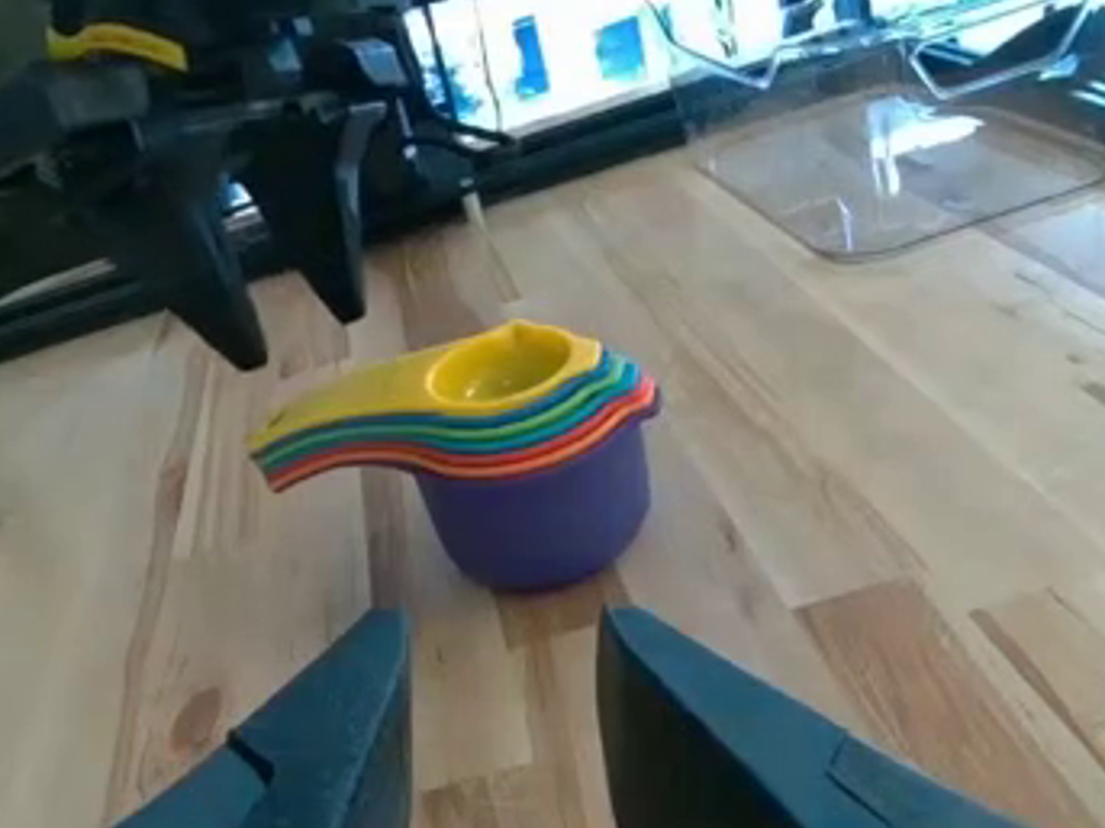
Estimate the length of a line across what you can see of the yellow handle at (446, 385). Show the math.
Physical size ≈ 12.9 cm
Edge pixels: (249, 446), (591, 341)
Size in the image = √((591 − 249)² + (446 − 341)²) = 358 px
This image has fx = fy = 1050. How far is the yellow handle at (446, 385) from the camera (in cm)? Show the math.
Depth = focal length × physical size ÷ size in the image = 1050 × 12.9 ÷ 358 = 37.8 cm
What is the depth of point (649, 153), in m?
0.730
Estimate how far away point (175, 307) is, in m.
0.333
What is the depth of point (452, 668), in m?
0.347
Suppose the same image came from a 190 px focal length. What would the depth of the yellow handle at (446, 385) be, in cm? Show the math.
Depth = focal length × physical size ÷ size in the image = 190 × 12.9 ÷ 358 = 6.8 cm
